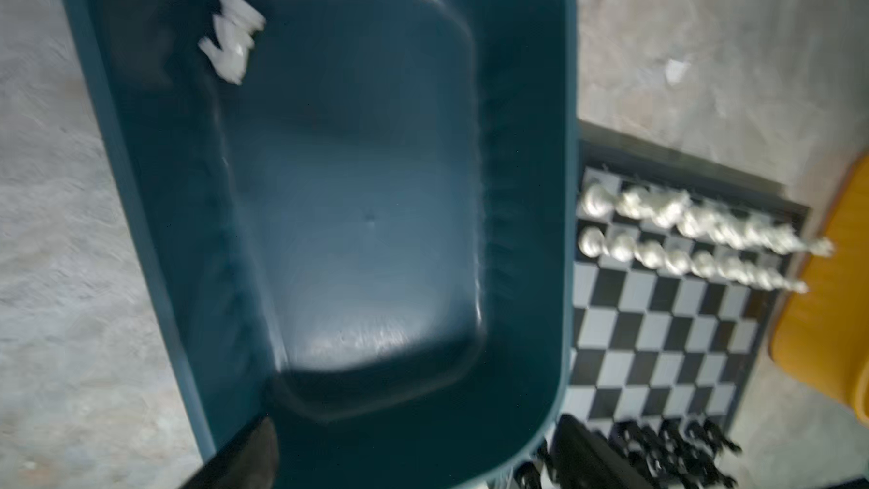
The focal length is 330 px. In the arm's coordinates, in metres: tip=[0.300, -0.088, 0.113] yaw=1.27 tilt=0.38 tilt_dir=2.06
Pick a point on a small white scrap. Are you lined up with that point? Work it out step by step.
Small white scrap: pixel (238, 21)
Spot straight below the gripper: (361, 296)
Offset right in the image ≈ -0.051 m
Offset up in the image ≈ 0.128 m
Image right, in the arm's axes = (cos(yaw), sin(yaw)) = (cos(1.27), sin(1.27)) = (0.296, 0.955)
Image up, in the arm's axes = (-sin(yaw), cos(yaw)) = (-0.955, 0.296)
Move = offset right * image right + offset up * image up = -0.051 * (0.296, 0.955) + 0.128 * (-0.955, 0.296) = (-0.137, -0.011) m
Target = tip + move = (0.300, -0.088) + (-0.137, -0.011) = (0.163, -0.099) m
Length of the move = sqrt((-0.137)^2 + (-0.011)^2) = 0.137 m
Lined up (within 0.02 m)? 0.137 >= 0.02, so no
